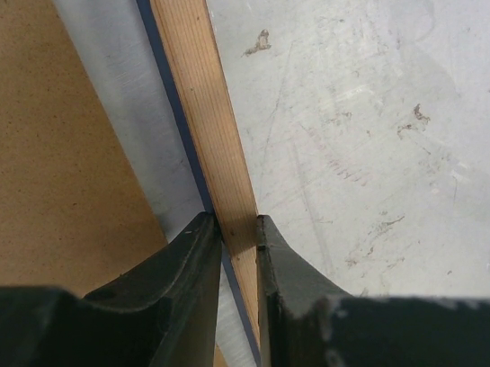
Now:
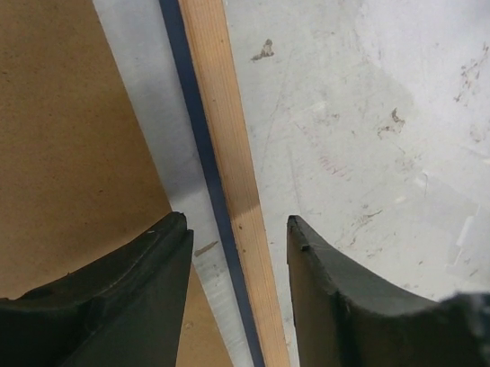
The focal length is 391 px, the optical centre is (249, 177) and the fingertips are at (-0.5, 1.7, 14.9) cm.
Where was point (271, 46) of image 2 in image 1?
[267, 37]
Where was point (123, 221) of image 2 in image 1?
[102, 236]
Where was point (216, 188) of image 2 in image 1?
[206, 196]
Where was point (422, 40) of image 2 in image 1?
[449, 24]
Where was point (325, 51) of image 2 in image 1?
[333, 42]
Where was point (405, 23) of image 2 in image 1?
[428, 6]
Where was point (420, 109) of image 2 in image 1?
[448, 104]
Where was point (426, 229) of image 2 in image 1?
[456, 236]
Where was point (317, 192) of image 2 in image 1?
[327, 198]
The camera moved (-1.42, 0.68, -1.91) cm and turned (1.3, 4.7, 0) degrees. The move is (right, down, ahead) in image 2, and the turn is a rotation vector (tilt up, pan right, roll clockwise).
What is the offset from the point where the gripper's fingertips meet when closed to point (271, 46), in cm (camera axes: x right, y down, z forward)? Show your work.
Same point in image 1: (267, 37)
Lens distortion: small
Corrected for the turn = (267, 37) rotated by (-1.3, -4.7, 0) degrees = (235, 47)
Shift in x = 235 - 271 = -36 px
Pixels from centre = 235 - 249 = -14 px
Depth = (focal length * move right - pixels from centre * move ahead) / shift = (391 * (-1.42) - (-14) * (-1.91)) / (-36) = (-555.22 - 26.74) / (-36) = -581.96 / (-36) = 16.2 cm
Right of the camera = (x - centre x) * depth / focal length = (271 - 249) * 16.2 / 391 = 0.9 cm
Down from the camera = (y - centre y) * depth / focal length = (46 - 177) * 16.2 / 391 = -5.4 cm
Offset = (right, down, depth) - fingertips = (0.9, -5.4, 16.2) - (-0.5, 1.7, 14.9) = (1.4, -7.1, 1.3) cm
Between the fingers? no
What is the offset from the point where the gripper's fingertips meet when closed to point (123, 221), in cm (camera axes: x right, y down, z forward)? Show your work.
Same point in image 1: (102, 236)
Lens distortion: small
Corrected for the turn = (102, 236) rotated by (-1.3, -4.7, 0) degrees = (63, 247)
Shift in x = 63 - 123 = -60 px
Pixels from centre = 63 - 249 = -186 px
Depth = (focal length * move right - pixels from centre * move ahead) / shift = (391 * (-1.42) - (-186) * (-1.91)) / (-60) = (-555.22 - 355.26) / (-60) = -910.48 / (-60) = 15.2 cm
Right of the camera = (x - centre x) * depth / focal length = (123 - 249) * 15.2 / 391 = -4.9 cm
Down from the camera = (y - centre y) * depth / focal length = (221 - 177) * 15.2 / 391 = 1.7 cm
Offset = (right, down, depth) - fingertips = (-4.9, 1.7, 15.2) - (-0.5, 1.7, 14.9) = (-4.4, 0.0, 0.3) cm
Between the fingers? maybe
